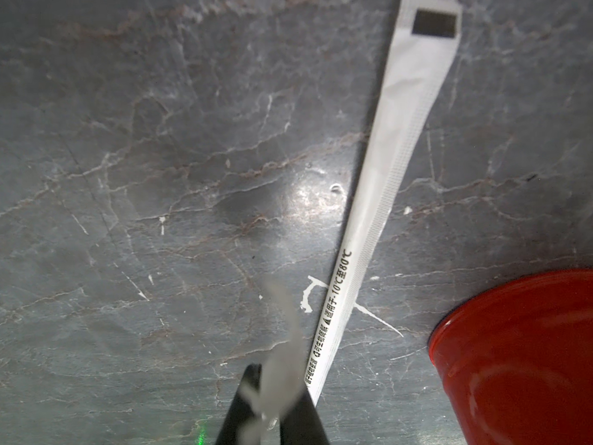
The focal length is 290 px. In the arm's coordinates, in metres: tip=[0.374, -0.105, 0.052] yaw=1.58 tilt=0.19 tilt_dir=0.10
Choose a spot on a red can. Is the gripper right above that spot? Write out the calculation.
Red can: pixel (556, 355)
Going straight down, the gripper lands at: (269, 285)
Gap right in the image ≈ 0.102 m
Gap up in the image ≈ -0.001 m
Image right, in the arm's axes = (cos(yaw), sin(yaw)) = (cos(1.58), sin(1.58)) = (-0.009, 1.000)
Image up, in the arm's axes = (-sin(yaw), cos(yaw)) = (-1.000, -0.009)
Move = gap right · image right + gap up · image up = 0.102 · (-0.009, 1.000) + (-0.001) · (-1.000, -0.009) = (0.000, 0.102) m
New position = tip + move = (0.374, -0.105) + (0.000, 0.102) = (0.374, -0.003) m
Distance to move = √(0.000² + 0.102²) = 0.102 m
Lined up (within 0.02 m)? 0.102 ≥ 0.02, so no
